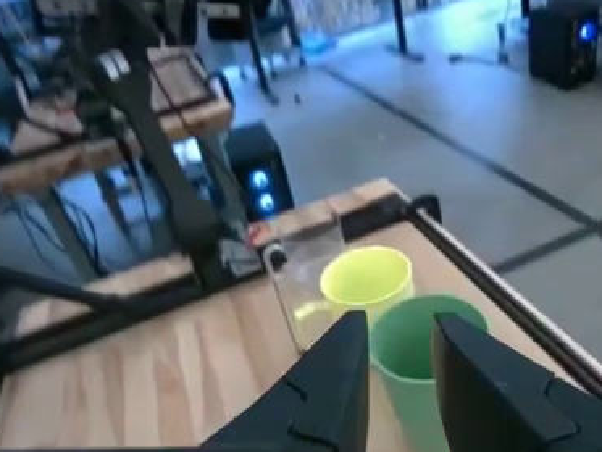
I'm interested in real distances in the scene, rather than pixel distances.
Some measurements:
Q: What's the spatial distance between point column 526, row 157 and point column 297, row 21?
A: roughly 2.70 metres
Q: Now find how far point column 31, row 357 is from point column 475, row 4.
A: roughly 5.34 metres
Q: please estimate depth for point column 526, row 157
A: roughly 2.81 metres
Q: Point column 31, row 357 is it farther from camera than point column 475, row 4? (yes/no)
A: no
